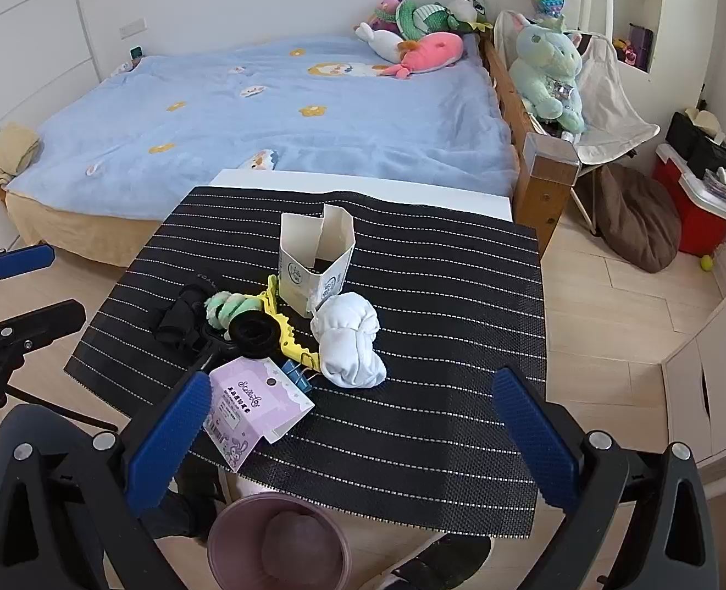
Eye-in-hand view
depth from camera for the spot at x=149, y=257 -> 13.1 in
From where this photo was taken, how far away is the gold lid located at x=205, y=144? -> This image doesn't seem to have a gold lid in it.
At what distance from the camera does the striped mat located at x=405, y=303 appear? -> 11.0 in
